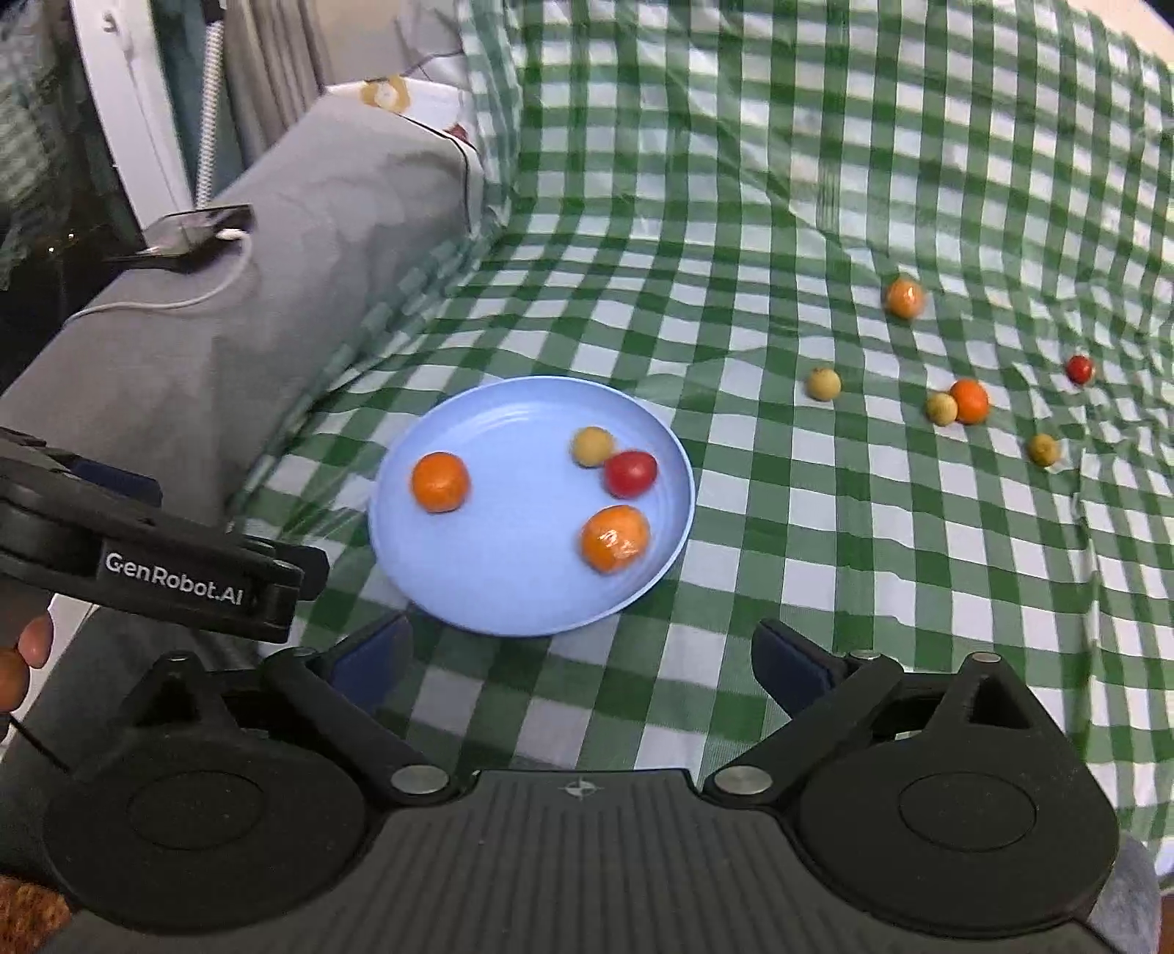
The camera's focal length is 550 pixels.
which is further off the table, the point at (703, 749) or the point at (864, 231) The point at (864, 231)
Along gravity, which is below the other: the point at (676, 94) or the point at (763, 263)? The point at (763, 263)
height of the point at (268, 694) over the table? Approx. 0.204 m
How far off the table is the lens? Approx. 0.281 m
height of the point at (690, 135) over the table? Approx. 0.107 m
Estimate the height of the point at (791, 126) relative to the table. Approx. 0.132 m
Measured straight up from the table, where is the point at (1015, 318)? Approx. 0.018 m
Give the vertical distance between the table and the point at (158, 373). Approx. 0.127 m
